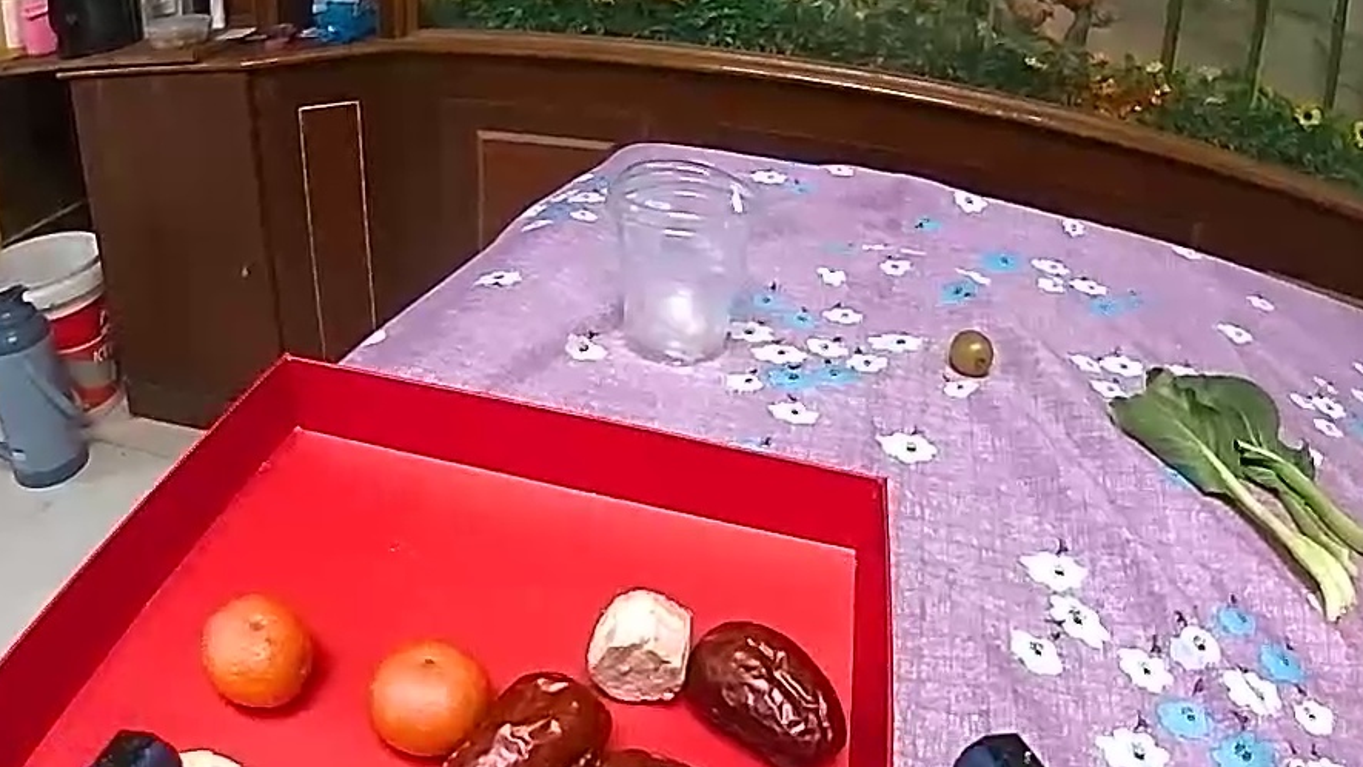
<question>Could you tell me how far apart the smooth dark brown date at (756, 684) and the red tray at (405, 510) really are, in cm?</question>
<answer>15.0 cm</answer>
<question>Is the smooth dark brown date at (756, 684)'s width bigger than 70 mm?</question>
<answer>no</answer>
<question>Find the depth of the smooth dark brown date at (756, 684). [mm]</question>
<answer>256 mm</answer>
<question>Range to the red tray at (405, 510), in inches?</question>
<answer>13.6 in</answer>
